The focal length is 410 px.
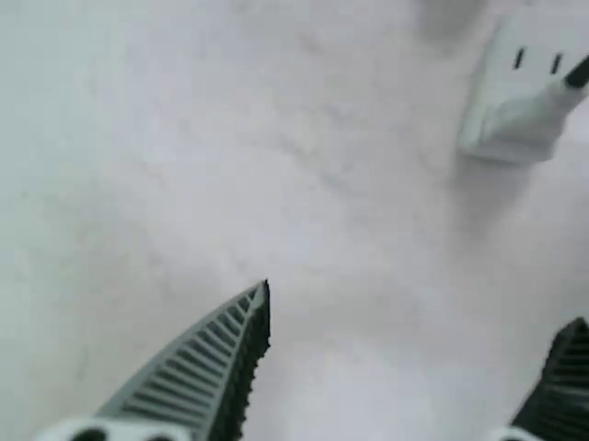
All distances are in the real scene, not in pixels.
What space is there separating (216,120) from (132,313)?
3.99 inches

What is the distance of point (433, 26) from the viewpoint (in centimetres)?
16.2

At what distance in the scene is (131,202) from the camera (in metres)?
0.197

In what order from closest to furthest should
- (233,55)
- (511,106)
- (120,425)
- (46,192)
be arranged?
(120,425) → (511,106) → (233,55) → (46,192)

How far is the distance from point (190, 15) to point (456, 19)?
11.0 centimetres

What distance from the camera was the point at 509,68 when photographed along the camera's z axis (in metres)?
0.157

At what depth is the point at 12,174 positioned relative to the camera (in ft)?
0.688

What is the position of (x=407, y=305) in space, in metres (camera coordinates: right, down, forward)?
(0.047, 0.035, 0.173)

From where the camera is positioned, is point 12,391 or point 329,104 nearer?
point 329,104

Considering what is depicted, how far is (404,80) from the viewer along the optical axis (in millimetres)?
166

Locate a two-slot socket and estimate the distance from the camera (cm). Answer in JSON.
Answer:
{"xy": [520, 87], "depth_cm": 15.7}

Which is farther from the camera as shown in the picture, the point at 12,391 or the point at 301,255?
the point at 12,391

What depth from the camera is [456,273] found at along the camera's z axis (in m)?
0.167

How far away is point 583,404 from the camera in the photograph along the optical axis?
0.260 feet

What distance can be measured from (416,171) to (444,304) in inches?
2.18

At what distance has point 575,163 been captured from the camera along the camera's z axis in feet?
0.509

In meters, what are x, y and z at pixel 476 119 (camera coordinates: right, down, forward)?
(0.070, -0.039, 0.161)
